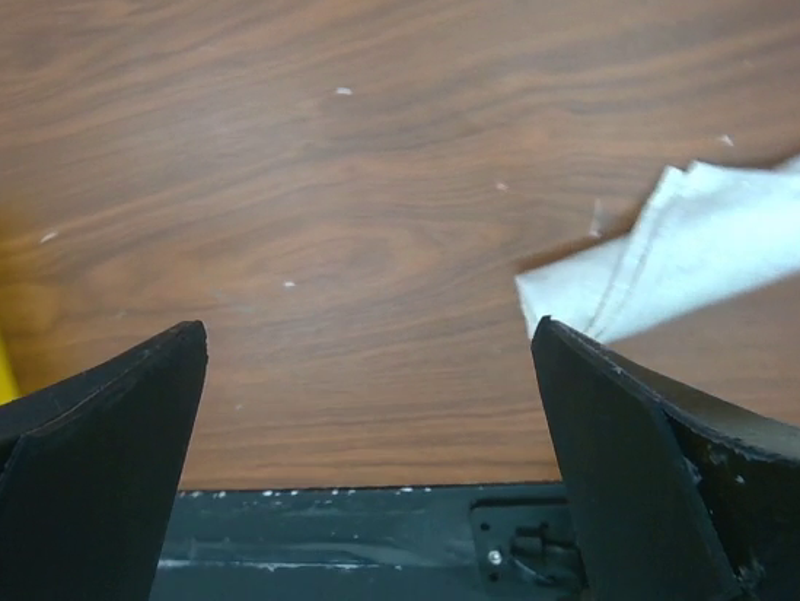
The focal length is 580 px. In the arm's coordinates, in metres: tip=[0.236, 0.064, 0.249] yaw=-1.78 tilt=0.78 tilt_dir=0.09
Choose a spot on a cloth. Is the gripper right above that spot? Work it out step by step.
Cloth: pixel (719, 232)
Spot straight below the gripper: (472, 238)
Gap right in the picture ≈ 0.137 m
Gap up in the picture ≈ 0.011 m
Picture right, in the arm's axes = (cos(yaw), sin(yaw)) = (cos(-1.78), sin(-1.78)) = (-0.208, -0.978)
Picture up, in the arm's axes = (-sin(yaw), cos(yaw)) = (0.978, -0.208)
Move = gap right * picture right + gap up * picture up = 0.137 * (-0.208, -0.978) + 0.011 * (0.978, -0.208) = (-0.018, -0.136) m
New position = tip + move = (0.236, 0.064) + (-0.018, -0.136) = (0.218, -0.072) m
Length of the move = sqrt((-0.018)^2 + (-0.136)^2) = 0.137 m
Lined up (within 0.02 m)? 0.137 >= 0.02, so no
